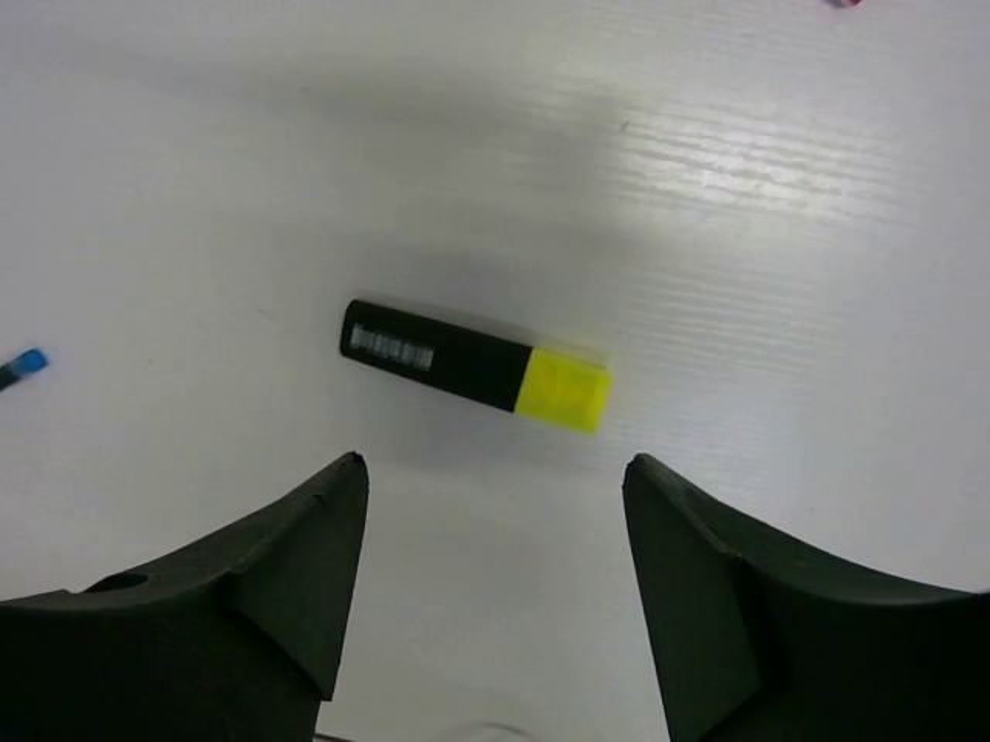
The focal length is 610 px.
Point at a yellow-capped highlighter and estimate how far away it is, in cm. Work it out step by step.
Position in the image: (514, 377)
Opposite edges: (343, 329), (605, 402)
Apparent size = √((605 − 343)² + (402 − 329)²) = 272 px
Physical size ≈ 10.3 cm
Distance from the camera = focal length × physical size / apparent size = 610 × 10.3 / 272 = 23.1 cm
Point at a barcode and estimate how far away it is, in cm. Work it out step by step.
Position in the image: (376, 343)
Opposite edges: (351, 335), (432, 361)
Apparent size = √((432 − 351)² + (361 − 335)²) = 85 px
Physical size ≈ 3.3 cm
Distance from the camera = focal length × physical size / apparent size = 610 × 3.3 / 85 = 23.7 cm
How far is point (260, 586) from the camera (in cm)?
8.2
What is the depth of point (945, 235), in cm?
20.8
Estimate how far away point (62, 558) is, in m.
0.302
